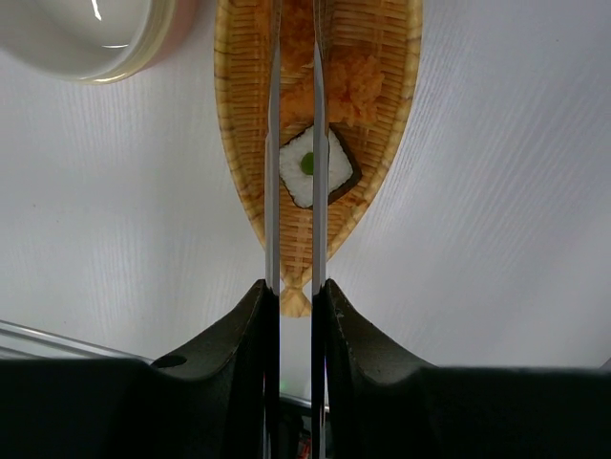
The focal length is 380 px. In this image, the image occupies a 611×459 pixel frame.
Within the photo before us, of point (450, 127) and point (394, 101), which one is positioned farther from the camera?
point (450, 127)

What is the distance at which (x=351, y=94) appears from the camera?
7.75 inches

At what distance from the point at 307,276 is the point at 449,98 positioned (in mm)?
140

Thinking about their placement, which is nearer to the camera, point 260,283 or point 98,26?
point 260,283

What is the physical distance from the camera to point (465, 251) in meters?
0.278

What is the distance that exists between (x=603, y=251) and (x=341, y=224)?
7.65 inches

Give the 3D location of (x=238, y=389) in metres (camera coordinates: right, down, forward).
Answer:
(-0.012, 0.029, 0.069)

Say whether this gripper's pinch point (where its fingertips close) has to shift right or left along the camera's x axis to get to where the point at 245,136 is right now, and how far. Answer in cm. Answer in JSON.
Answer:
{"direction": "left", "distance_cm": 3.2}

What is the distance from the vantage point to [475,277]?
11.36 inches

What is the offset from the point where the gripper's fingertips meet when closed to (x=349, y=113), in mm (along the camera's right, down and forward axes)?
(28, -85, 54)

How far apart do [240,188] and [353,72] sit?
0.094m

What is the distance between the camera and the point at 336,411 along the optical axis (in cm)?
9.3

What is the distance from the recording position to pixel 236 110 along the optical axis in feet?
0.713

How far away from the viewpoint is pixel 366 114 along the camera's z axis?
204 millimetres

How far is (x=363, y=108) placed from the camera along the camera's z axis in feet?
0.661

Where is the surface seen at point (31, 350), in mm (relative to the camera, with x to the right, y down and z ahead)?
(-297, 127, 399)

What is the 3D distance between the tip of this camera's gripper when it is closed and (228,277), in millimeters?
179

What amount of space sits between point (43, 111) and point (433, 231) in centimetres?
28.7

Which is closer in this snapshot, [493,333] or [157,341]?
[493,333]

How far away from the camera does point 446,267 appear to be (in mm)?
287

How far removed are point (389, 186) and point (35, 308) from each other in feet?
1.169

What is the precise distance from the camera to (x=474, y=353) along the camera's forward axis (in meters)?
0.331

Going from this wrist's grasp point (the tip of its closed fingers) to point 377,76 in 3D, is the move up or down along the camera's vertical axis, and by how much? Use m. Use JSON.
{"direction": "up", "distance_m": 0.101}

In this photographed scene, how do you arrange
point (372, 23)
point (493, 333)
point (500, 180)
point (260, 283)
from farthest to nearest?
point (493, 333) → point (500, 180) → point (372, 23) → point (260, 283)

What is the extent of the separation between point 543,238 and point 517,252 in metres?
0.019

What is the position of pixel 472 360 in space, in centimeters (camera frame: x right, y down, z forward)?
(15.1, 11.6, 33.6)

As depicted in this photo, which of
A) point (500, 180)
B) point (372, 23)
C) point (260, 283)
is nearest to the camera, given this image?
point (260, 283)
